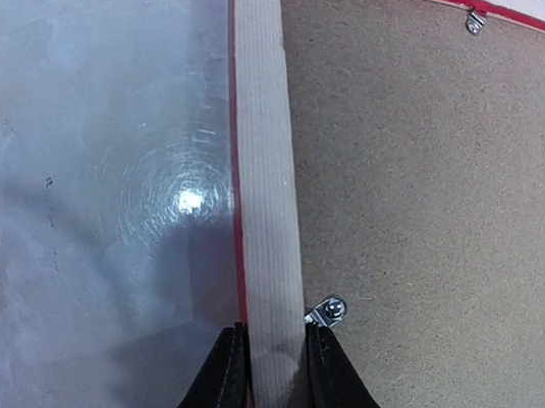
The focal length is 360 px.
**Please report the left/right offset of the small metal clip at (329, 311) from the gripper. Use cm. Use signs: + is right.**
1.7

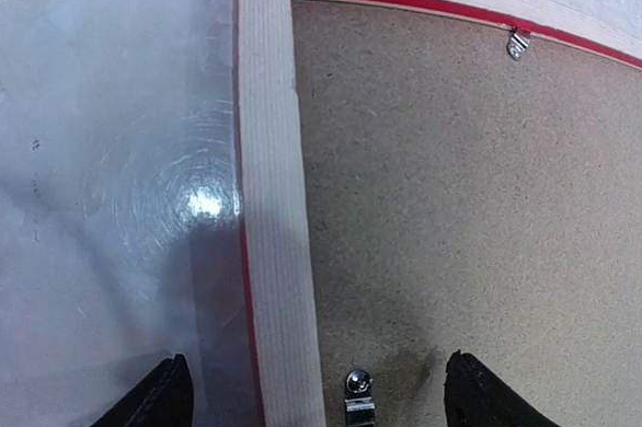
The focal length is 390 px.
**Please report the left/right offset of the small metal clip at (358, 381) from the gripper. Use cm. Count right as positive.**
1.3

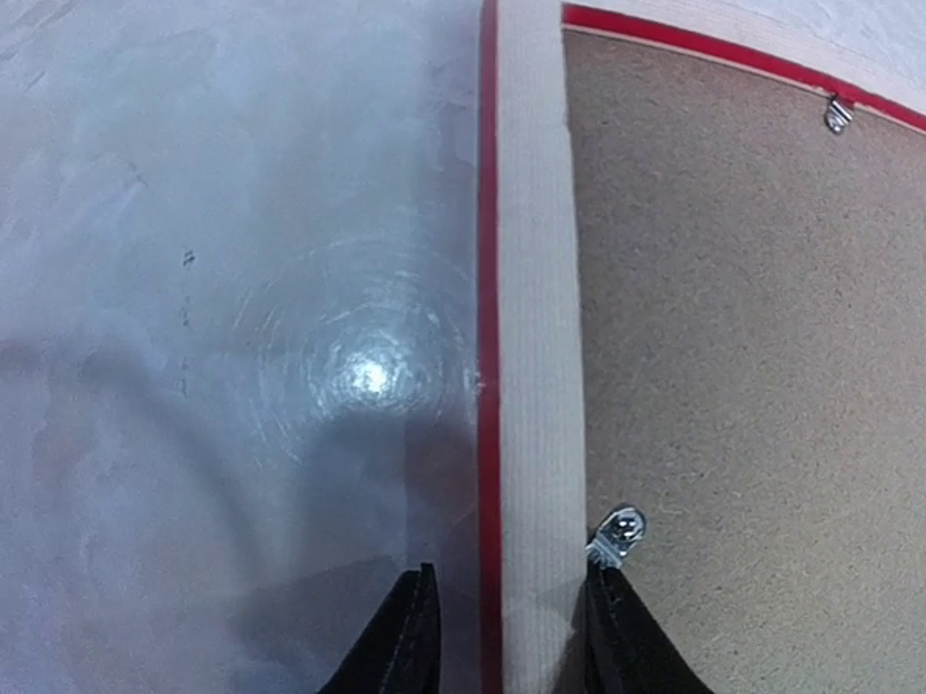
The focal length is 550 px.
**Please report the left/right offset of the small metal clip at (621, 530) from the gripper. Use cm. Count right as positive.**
2.3

